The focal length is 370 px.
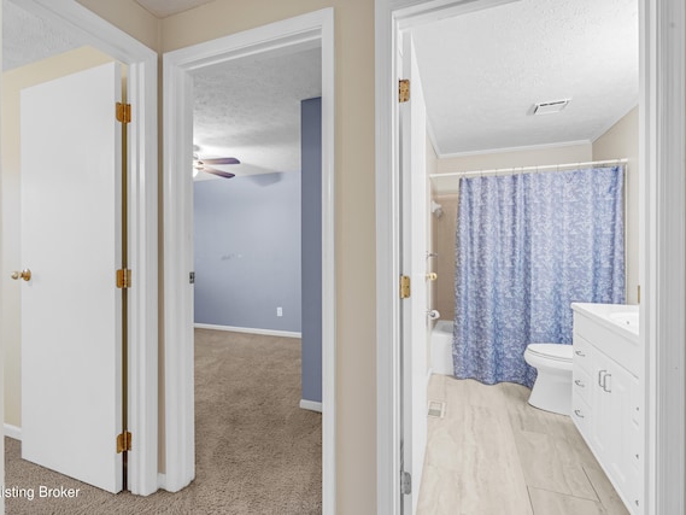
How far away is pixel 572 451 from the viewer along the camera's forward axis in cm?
222

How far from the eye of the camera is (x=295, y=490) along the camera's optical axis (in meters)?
1.80

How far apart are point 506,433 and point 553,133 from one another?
266cm

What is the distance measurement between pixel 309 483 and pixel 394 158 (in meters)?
1.62

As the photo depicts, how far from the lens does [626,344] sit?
67.5 inches

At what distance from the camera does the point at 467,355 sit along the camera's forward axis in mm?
3483

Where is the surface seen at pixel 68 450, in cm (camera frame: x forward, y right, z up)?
(180, -137, -96)

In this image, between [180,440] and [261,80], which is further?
[261,80]

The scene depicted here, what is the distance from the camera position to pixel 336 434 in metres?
1.39

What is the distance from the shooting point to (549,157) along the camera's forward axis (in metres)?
3.81

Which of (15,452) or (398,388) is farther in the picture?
(15,452)

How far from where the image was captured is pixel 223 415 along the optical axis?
2644 mm

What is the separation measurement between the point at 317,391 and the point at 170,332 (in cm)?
138

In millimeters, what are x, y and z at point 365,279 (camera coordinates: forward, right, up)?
(1366, 84, -80)

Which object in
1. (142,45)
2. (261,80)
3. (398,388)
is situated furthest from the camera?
(261,80)

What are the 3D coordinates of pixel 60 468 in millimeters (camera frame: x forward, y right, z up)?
(1826, -1428, -1067)

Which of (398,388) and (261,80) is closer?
(398,388)

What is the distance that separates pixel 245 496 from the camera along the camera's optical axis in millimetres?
1744

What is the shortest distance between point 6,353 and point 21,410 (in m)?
0.38

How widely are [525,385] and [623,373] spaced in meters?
1.70

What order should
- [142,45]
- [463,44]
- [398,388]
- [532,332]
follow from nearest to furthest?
[398,388] → [142,45] → [463,44] → [532,332]

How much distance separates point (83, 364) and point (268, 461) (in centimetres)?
108

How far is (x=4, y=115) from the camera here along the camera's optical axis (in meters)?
2.21
